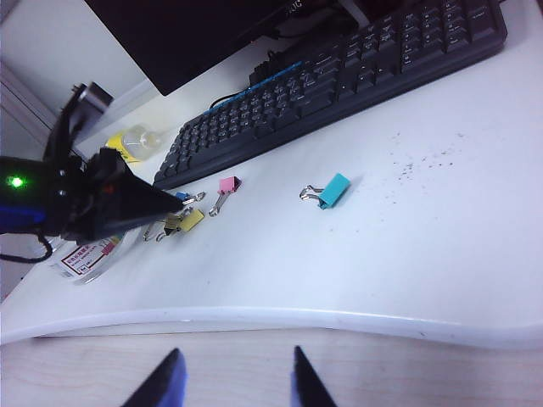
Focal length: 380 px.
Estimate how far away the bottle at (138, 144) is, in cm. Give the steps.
Actual span ≈ 6.8 cm
Opposite edges: (121, 131), (151, 155)
Span in the image = √((151 − 121)² + (155 − 131)²) = 38 px
Depth = focal length × actual span ÷ span in the image = 380 × 6.8 ÷ 38 = 68.0 cm
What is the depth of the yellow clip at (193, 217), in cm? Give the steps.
Actual span ≈ 2.7 cm
Opposite edges: (181, 228), (200, 212)
Span in the image = √((200 − 181)² + (228 − 212)²) = 25 px
Depth = focal length × actual span ÷ span in the image = 380 × 2.7 ÷ 25 = 41.0 cm
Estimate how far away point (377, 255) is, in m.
0.229
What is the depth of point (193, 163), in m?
0.490
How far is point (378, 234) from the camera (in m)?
0.241
